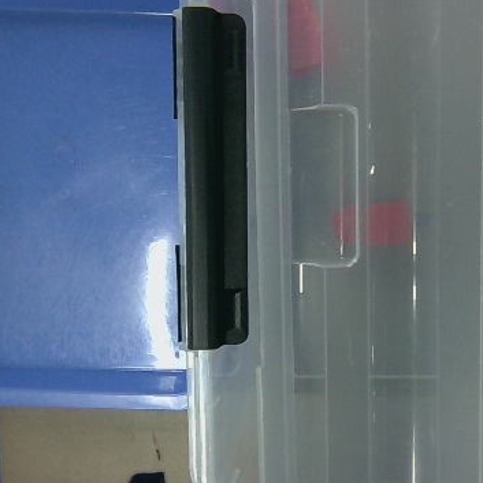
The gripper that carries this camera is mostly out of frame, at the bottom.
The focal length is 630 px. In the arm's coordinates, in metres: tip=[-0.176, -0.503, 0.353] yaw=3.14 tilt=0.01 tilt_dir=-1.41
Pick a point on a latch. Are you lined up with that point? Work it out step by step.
Latch: at (212, 181)
Spot straight below the gripper: (332, 282)
Error right in the image ≈ -0.066 m
Error up in the image ≈ 0.078 m
Image right, in the arm's axes = (cos(yaw), sin(yaw)) = (cos(3.14), sin(3.14)) = (-1.000, 0.002)
Image up, in the arm's axes = (-sin(yaw), cos(yaw)) = (-0.002, -1.000)
Move = error right × image right + error up × image up = -0.066 × (-1.000, 0.002) + 0.078 × (-0.002, -1.000) = (0.066, -0.078) m
Target = tip + move = (-0.176, -0.503) + (0.066, -0.078) = (-0.110, -0.581) m
Length of the move = √(0.066² + (-0.078)²) = 0.102 m
Lined up (within 0.02 m)? 0.102 ≥ 0.02, so no
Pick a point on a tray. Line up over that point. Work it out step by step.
Tray: at (26, 181)
Spot straight below the gripper: (332, 282)
Error right in the image ≈ -0.242 m
Error up in the image ≈ 0.083 m
Image right, in the arm's axes = (cos(yaw), sin(yaw)) = (cos(3.14), sin(3.14)) = (-1.000, 0.002)
Image up, in the arm's axes = (-sin(yaw), cos(yaw)) = (-0.002, -1.000)
Move = error right × image right + error up × image up = -0.242 × (-1.000, 0.002) + 0.083 × (-0.002, -1.000) = (0.242, -0.083) m
Target = tip + move = (-0.176, -0.503) + (0.242, -0.083) = (0.066, -0.586) m
Length of the move = √(0.242² + (-0.083)²) = 0.256 m
Lined up already (within 0.02 m)? 0.256 ≥ 0.02, so no
